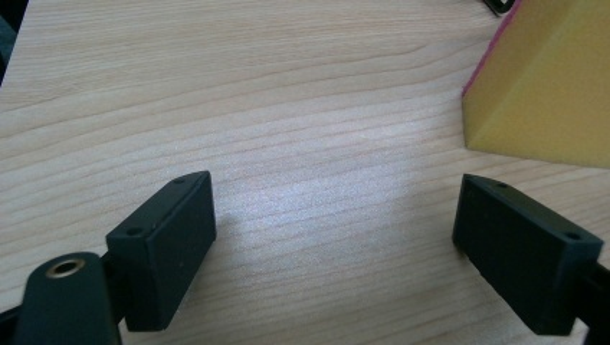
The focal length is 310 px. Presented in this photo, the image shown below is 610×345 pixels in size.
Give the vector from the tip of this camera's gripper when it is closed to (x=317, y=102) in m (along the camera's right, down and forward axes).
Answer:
(-0.005, -0.037, 0.016)

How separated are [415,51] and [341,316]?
0.120m

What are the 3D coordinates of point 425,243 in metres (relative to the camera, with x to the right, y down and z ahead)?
(0.039, 0.023, 0.102)

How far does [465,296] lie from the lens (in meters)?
0.094

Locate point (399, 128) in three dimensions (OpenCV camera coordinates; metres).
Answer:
(0.037, -0.018, 0.124)

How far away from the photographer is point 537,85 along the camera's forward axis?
0.090 m

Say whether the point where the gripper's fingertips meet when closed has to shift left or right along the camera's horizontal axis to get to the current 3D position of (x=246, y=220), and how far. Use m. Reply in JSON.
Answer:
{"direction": "left", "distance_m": 0.029}

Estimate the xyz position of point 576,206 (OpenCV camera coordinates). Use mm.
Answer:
(95, 12, 109)

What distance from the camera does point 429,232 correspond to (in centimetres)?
10.4

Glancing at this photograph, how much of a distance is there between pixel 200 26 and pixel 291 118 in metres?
0.072

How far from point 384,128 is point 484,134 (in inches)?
1.38

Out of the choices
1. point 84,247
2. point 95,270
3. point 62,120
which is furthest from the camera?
point 62,120

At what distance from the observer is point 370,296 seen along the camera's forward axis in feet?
0.309

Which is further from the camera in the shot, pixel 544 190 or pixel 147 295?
pixel 544 190

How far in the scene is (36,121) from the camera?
0.123 m

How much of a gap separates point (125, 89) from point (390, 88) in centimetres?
11.3

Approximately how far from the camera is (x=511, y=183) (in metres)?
0.113

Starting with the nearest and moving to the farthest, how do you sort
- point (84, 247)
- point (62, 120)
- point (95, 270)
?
point (95, 270) < point (84, 247) < point (62, 120)

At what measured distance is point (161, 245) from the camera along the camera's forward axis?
0.063 metres

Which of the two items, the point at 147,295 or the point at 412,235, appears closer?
the point at 147,295

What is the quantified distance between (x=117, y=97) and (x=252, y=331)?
0.108 m

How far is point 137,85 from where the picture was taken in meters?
0.133

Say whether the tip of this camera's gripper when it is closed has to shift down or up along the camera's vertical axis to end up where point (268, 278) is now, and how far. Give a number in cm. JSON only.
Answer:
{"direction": "down", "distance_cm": 2.5}

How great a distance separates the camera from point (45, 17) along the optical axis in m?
0.152

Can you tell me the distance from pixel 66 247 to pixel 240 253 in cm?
5.6

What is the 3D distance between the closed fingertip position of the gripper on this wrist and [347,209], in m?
0.009

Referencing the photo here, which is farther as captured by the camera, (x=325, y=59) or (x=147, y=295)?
(x=325, y=59)
